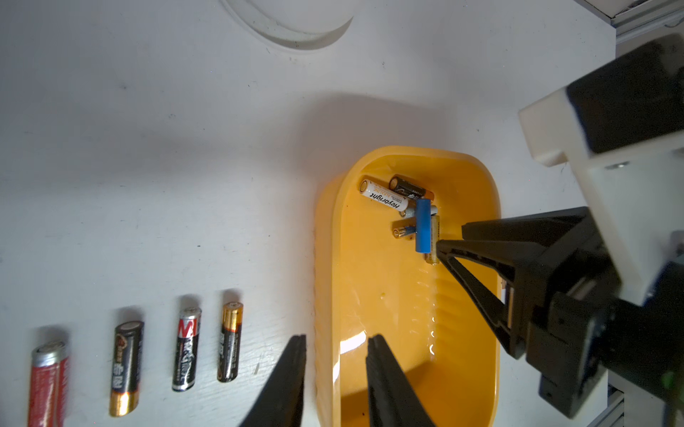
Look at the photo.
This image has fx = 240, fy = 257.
closest to cam between point [444, 54] and point [268, 79]? point [268, 79]
Between point [344, 51] and point [462, 165], what's the distance (cm)? No need to be exact. 14
Under 8cm from the camera, point [178, 226]? Return a boolean. False
How far back from point [252, 149] is point [344, 51] along the optical axis (cm)? No need to be exact. 3
Give the depth of point [462, 165] relative to the camera. (in cm) No need to be exact. 20
